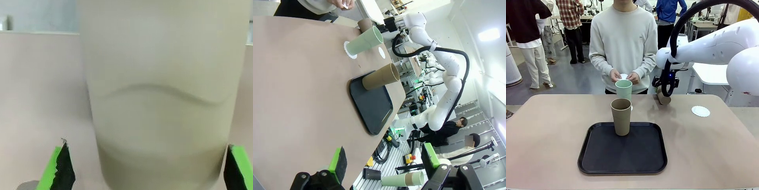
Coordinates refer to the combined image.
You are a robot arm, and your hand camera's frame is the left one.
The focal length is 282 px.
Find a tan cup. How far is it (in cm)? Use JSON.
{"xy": [162, 59], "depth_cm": 10.4}
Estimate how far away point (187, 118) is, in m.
0.11
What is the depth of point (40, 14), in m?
1.11
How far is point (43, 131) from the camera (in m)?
0.21
